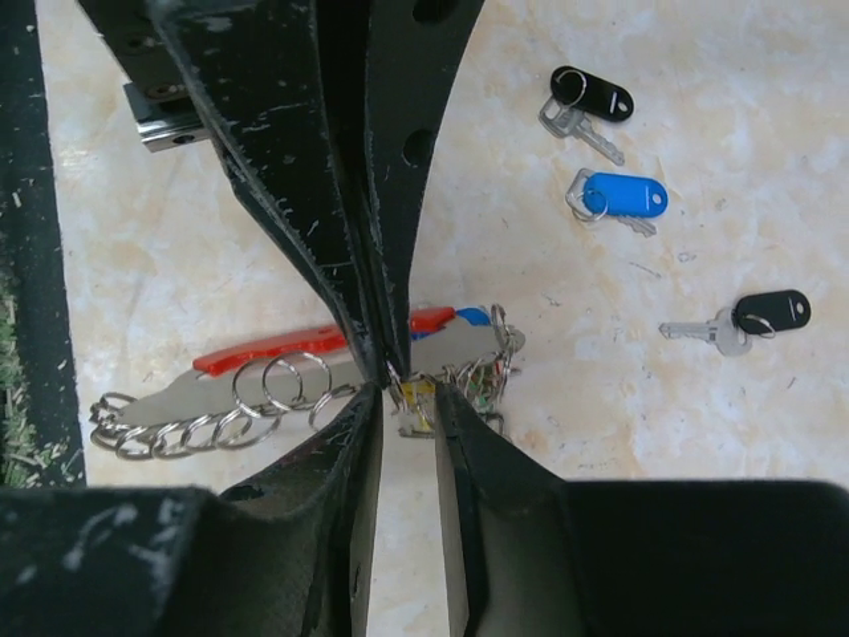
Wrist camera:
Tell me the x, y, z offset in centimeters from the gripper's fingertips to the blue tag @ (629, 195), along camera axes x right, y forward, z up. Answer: (11.2, 12.5, 8.7)
